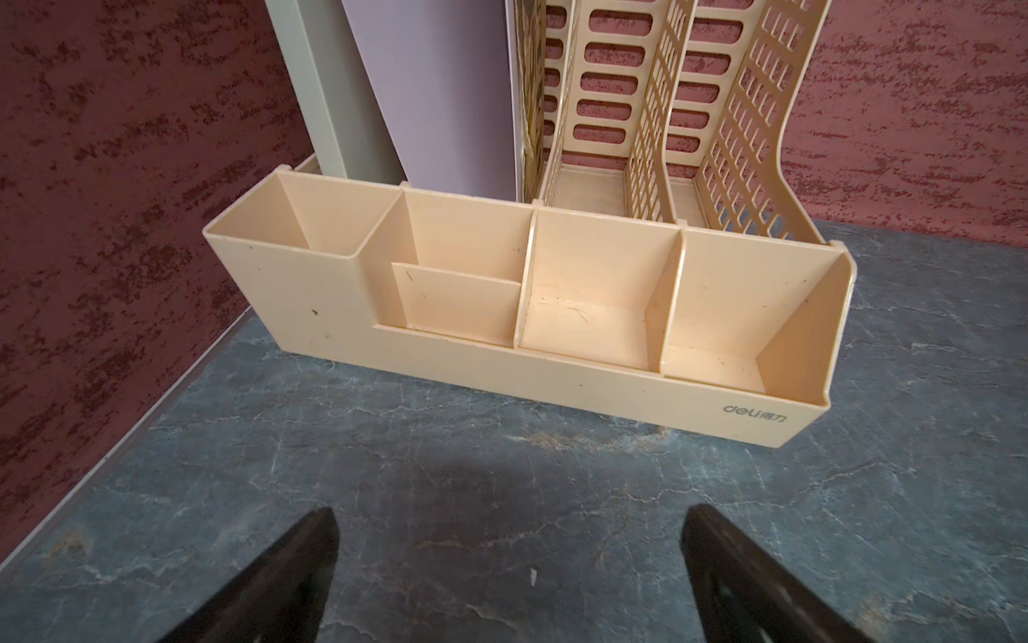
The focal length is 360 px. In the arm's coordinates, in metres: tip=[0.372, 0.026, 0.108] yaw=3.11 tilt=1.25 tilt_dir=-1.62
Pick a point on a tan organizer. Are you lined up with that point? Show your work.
Tan organizer: pixel (556, 335)
Spot straight below the gripper: (501, 598)
Offset right in the image ~ 0.032 m
Offset up in the image ~ 0.122 m
Image right, in the arm's axes = (cos(yaw), sin(yaw)) = (cos(3.11), sin(3.11)) = (-1.000, 0.032)
Image up, in the arm's axes = (-sin(yaw), cos(yaw)) = (-0.032, -1.000)
Move = offset right * image right + offset up * image up = 0.032 * (-1.000, 0.032) + 0.122 * (-0.032, -1.000) = (-0.036, -0.121) m
Target = tip + move = (0.372, 0.026) + (-0.036, -0.121) = (0.336, -0.095) m
Length of the move = sqrt((-0.036)**2 + (-0.121)**2) = 0.126 m
Lined up (within 0.02 m)? 0.126 >= 0.02, so no
